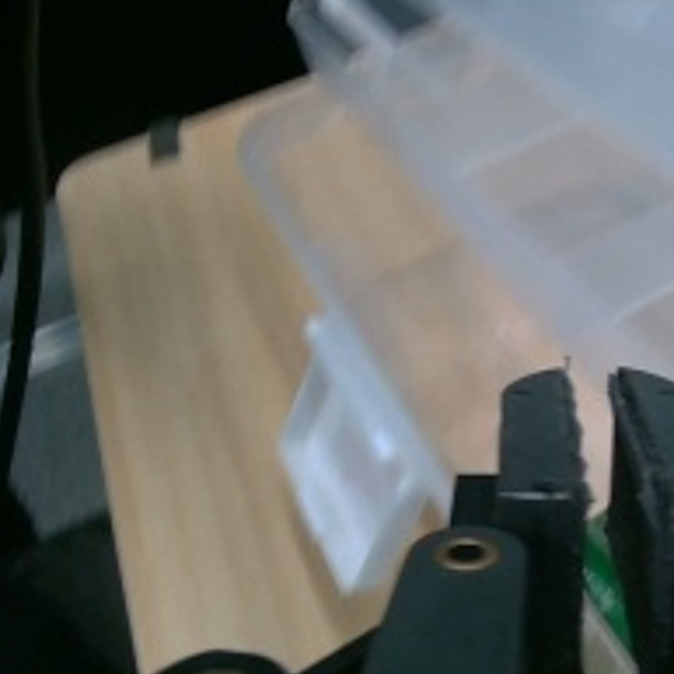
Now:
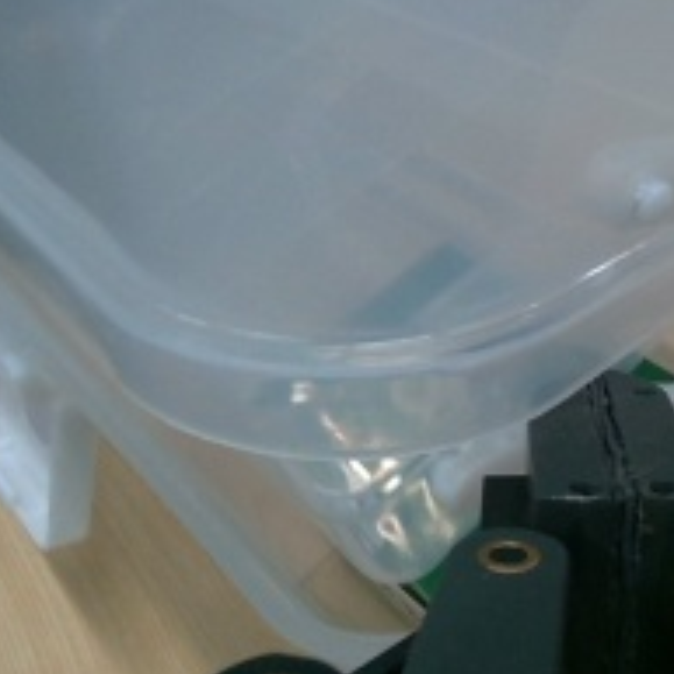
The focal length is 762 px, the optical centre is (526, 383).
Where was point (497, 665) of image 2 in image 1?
on the gripper
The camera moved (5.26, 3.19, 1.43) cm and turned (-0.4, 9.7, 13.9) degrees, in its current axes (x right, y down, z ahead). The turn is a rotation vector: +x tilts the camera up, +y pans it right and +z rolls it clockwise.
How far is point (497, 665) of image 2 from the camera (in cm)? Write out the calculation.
Same point in image 1: it moves with the camera, so can't triangulate
Estimated depth ≈ 5.7 cm
